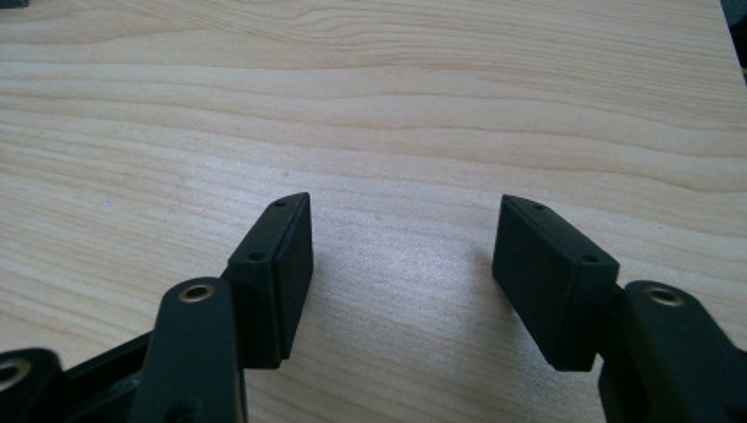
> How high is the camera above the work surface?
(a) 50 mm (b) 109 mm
(b)
